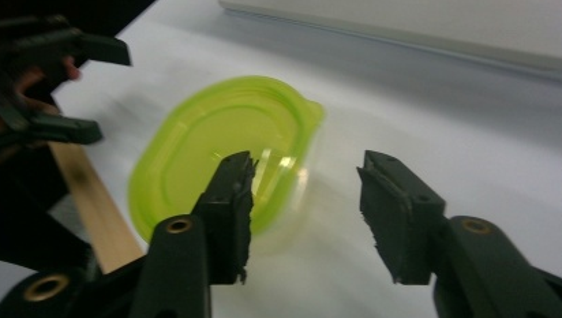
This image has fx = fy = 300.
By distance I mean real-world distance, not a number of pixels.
line length the spot at (45,42) to the spot at (266,309): 10.6 inches.
the spot at (531,55) camera range: 6.5 inches.
the spot at (302,269) camera distance: 6.7 inches.
which farther the spot at (123,68) or the spot at (45,42): The spot at (123,68).
